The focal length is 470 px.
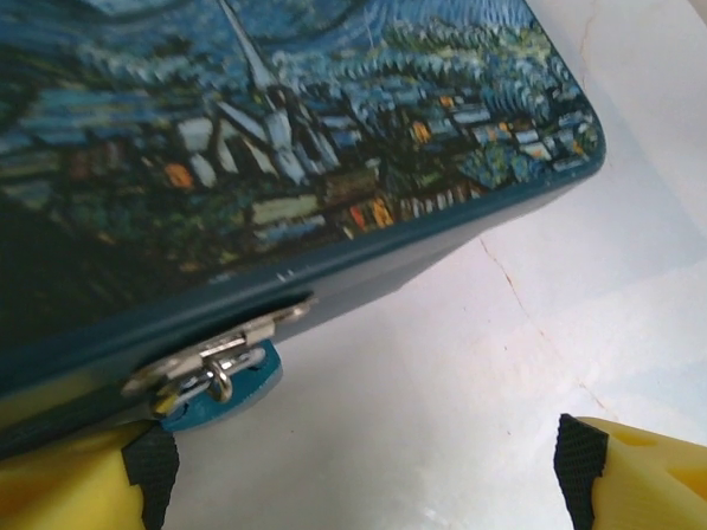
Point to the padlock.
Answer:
[219,382]

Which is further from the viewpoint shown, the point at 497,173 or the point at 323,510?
the point at 323,510

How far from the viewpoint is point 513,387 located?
0.157 metres

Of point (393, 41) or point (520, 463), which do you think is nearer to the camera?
point (393, 41)

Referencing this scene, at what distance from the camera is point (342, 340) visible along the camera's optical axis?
13.4cm

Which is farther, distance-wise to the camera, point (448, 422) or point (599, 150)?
point (448, 422)

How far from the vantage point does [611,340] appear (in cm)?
19.2

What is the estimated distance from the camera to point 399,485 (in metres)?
0.125

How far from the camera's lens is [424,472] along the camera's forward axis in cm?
13.0

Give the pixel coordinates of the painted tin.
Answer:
(285, 141)

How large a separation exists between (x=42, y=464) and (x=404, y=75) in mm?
83

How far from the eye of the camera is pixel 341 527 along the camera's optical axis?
4.49 inches

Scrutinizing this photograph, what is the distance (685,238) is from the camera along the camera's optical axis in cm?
25.7

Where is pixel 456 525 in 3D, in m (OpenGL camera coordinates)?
(0.029, -0.073, -0.128)

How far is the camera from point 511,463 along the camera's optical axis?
0.475 ft

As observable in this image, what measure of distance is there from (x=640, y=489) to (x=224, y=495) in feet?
0.274

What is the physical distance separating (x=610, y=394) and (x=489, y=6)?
15.3 cm

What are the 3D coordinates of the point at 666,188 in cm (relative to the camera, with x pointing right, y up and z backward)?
(18.3, 4.5, -27.0)

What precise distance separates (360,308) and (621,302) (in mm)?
134
